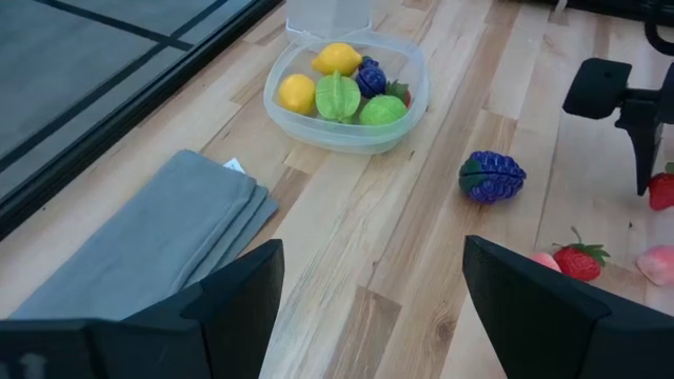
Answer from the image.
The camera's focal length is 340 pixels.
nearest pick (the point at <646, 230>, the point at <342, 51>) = point at <646, 230>
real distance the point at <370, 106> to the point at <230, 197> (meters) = 0.17
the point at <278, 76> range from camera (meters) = 0.39
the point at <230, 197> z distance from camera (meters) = 0.32
